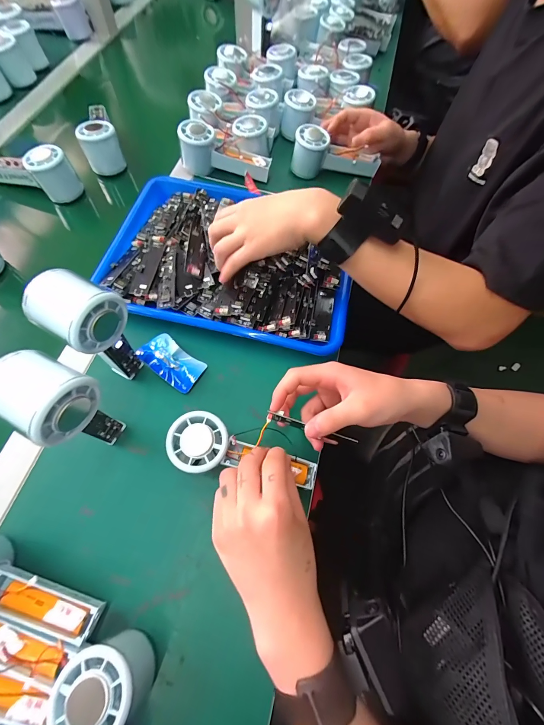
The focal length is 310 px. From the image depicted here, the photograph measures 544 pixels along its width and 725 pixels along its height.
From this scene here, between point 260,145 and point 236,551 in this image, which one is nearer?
point 236,551

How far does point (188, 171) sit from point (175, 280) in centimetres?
24.8

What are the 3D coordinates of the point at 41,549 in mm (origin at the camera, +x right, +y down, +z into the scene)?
(-225, 182, 301)

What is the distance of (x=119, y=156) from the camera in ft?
1.712

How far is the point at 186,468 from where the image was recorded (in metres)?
0.286

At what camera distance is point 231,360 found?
38.7 cm

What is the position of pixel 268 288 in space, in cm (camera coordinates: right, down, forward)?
(-0.5, -10.0, 41.6)

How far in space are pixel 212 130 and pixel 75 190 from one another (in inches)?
9.46

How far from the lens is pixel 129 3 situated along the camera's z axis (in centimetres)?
79.2

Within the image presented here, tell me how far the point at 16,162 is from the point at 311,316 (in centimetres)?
51.1

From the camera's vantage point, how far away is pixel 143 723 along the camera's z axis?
0.837 ft

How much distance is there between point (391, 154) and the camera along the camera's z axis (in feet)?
1.788

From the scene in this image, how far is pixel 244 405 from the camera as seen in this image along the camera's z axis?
369 millimetres

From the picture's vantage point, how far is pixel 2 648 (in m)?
0.246

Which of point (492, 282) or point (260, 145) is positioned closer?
point (492, 282)

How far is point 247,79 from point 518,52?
0.447m

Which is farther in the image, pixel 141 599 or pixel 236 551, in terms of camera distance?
pixel 141 599

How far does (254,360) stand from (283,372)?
3.9 cm

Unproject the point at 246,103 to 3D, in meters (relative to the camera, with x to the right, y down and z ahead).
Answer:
(-0.044, -0.453, 0.538)

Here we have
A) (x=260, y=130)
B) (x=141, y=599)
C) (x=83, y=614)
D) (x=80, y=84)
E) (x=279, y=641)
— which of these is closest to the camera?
(x=279, y=641)

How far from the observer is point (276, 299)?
416 millimetres

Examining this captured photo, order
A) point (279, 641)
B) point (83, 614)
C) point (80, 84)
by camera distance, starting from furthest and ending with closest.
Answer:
point (80, 84) → point (83, 614) → point (279, 641)

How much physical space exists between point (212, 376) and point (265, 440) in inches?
4.33
